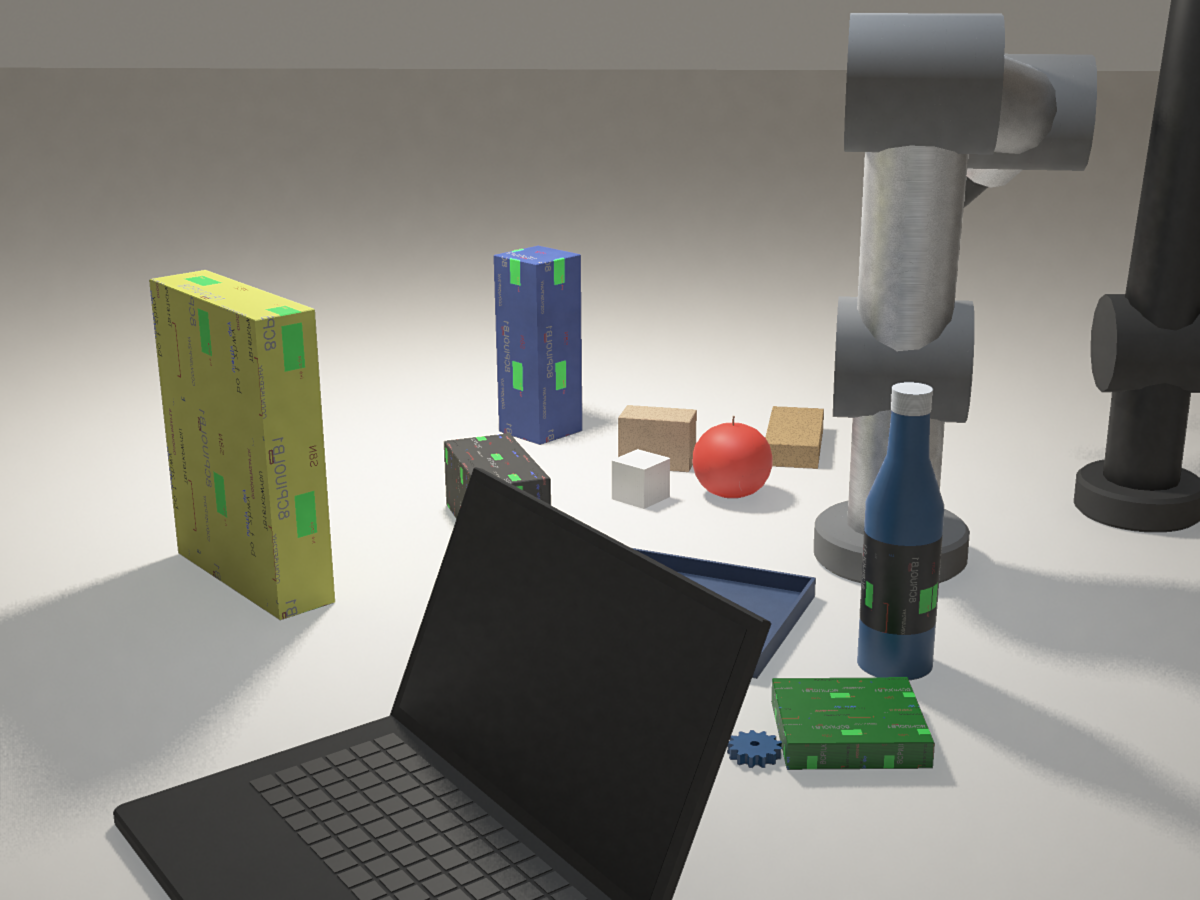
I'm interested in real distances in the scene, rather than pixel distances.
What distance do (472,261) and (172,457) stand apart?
4.209 feet

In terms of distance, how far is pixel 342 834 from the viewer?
39.12 inches

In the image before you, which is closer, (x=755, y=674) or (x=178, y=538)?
(x=755, y=674)

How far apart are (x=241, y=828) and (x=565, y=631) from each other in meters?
0.246

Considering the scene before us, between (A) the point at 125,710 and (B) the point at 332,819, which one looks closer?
(B) the point at 332,819

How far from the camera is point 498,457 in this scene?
1.501 m

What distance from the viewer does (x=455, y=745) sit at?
3.526 ft

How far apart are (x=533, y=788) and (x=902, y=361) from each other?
1.740 ft

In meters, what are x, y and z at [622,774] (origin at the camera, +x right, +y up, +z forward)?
(0.014, -0.198, 0.943)

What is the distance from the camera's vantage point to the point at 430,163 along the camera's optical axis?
365.0cm

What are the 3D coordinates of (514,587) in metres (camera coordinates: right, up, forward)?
(-0.059, -0.095, 1.061)

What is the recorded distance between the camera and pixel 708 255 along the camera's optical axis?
2.678 metres

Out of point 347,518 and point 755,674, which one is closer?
point 755,674

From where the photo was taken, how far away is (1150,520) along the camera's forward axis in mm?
1485

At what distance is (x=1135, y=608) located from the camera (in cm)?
133.3

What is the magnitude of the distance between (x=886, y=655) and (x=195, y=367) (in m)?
0.633

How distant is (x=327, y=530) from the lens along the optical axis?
4.360 ft
